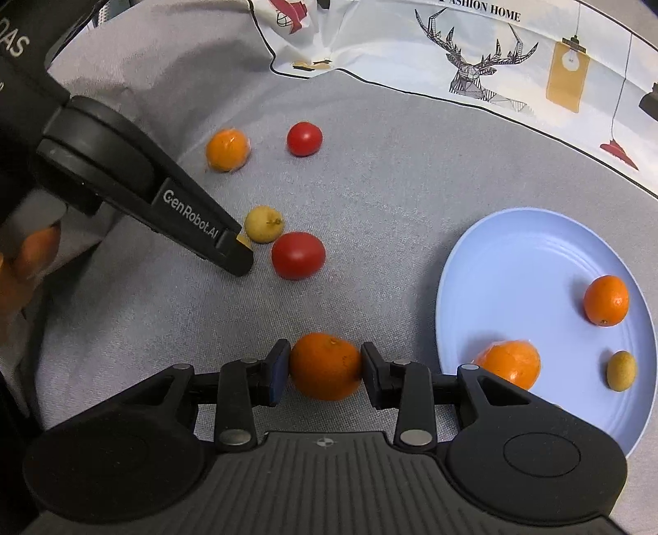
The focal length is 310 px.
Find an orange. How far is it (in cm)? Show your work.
Position in the image: (325, 364)
Edge pixels: (320, 399), (330, 335)
Apparent span = √((330 - 320)² + (399 - 335)²) = 65 px
Real span ≈ 2.8 cm
Depth = focal length · real span / apparent span = 310 · 2.8 / 65 = 13.4 cm
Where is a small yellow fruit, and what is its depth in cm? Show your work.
Position in the image: (263, 223)
Edge pixels: (255, 241), (272, 208)
Apparent span = √((272 - 255)² + (241 - 208)²) = 37 px
Real span ≈ 2.6 cm
Depth = focal length · real span / apparent span = 310 · 2.6 / 37 = 21.8 cm
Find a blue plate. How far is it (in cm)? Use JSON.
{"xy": [517, 277], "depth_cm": 19.2}
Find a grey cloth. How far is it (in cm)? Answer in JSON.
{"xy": [403, 171], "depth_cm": 25.3}
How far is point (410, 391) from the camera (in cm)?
7.9
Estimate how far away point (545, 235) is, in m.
0.199
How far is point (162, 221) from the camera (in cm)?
8.5
